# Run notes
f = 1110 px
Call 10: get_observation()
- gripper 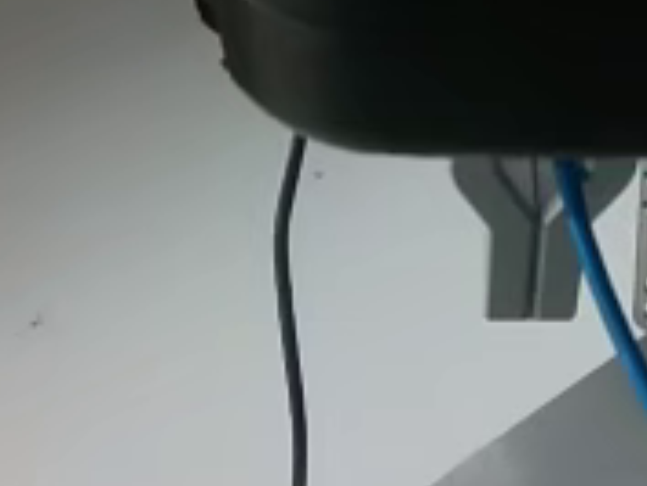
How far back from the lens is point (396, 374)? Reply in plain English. Its depth is about 1.24 m.
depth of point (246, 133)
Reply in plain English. Looks like 1.60 m.
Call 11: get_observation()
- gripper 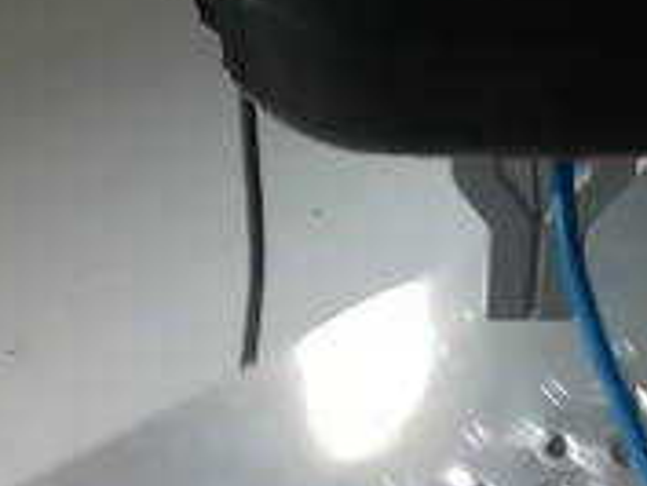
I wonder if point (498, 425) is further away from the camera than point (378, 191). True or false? false
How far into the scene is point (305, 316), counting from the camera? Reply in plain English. Point (305, 316) sits about 1.30 m away.
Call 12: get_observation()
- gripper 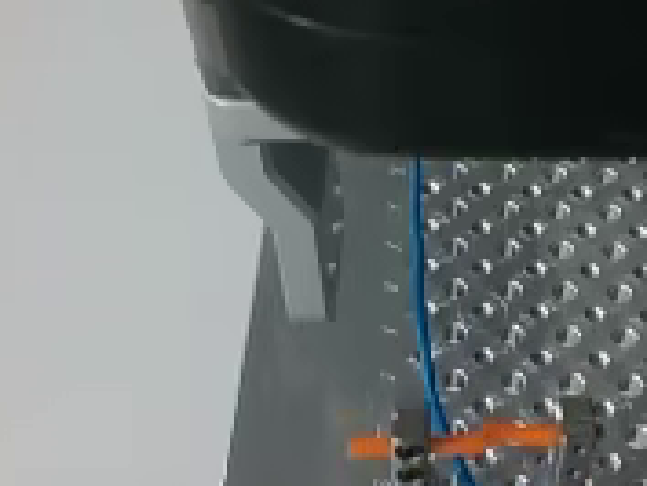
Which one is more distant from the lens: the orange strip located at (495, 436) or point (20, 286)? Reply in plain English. Point (20, 286) is the farther one.
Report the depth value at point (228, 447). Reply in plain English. Estimated at 0.37 m.
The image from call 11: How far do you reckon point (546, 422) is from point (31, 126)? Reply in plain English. Roughly 1.60 m in a straight line.
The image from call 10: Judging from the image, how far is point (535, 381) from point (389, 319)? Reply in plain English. 0.19 m or so.
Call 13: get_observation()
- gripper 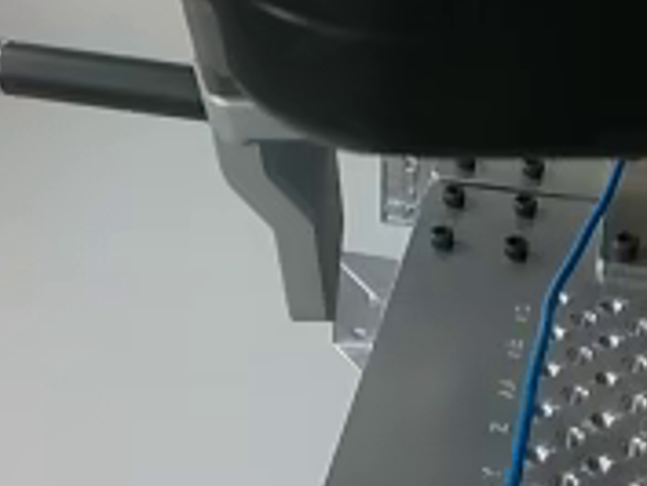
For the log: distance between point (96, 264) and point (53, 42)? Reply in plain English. The distance is about 0.58 m.
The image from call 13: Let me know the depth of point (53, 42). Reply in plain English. Estimated at 1.98 m.
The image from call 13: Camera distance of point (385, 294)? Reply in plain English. Maybe 0.44 m.
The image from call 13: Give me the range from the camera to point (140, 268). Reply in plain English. It's about 1.55 m away.
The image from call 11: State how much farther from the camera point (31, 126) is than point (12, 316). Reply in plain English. About 0.35 m further away.
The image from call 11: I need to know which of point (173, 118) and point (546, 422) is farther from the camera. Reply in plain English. That would be point (173, 118).
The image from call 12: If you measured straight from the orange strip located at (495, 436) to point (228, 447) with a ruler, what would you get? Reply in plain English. They're about 0.21 m apart.
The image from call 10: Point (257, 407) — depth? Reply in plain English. Around 1.24 m.
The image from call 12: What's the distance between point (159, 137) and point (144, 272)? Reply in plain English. Looks like 0.08 m.
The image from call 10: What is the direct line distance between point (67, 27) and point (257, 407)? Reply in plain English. Looks like 0.90 m.
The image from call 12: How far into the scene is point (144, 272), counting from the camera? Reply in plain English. About 0.43 m.
